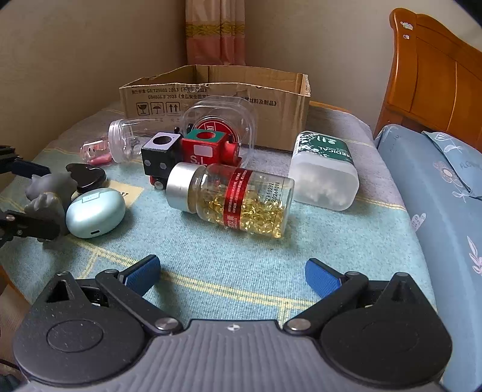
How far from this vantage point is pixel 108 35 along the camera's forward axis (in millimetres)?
387

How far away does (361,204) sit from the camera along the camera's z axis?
0.20 meters

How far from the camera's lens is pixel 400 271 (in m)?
0.14

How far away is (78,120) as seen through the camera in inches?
16.35

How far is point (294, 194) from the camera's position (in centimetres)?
19.6

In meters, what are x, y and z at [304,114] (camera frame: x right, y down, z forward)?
(0.078, -0.100, 0.222)

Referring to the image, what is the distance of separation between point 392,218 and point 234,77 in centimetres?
40.4

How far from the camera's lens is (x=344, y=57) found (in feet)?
2.62

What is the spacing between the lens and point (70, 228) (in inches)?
5.94

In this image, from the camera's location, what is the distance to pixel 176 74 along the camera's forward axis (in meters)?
0.37

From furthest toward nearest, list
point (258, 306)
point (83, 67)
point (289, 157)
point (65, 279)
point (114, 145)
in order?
point (83, 67), point (289, 157), point (114, 145), point (258, 306), point (65, 279)

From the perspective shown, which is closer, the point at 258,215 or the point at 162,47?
the point at 258,215

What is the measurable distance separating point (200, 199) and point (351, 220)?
0.445 ft

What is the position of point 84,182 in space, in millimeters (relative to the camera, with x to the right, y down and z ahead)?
(-158, -26, 200)

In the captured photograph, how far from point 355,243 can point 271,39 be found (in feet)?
3.54

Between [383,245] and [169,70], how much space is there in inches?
33.90

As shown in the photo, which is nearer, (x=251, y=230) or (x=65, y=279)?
(x=65, y=279)
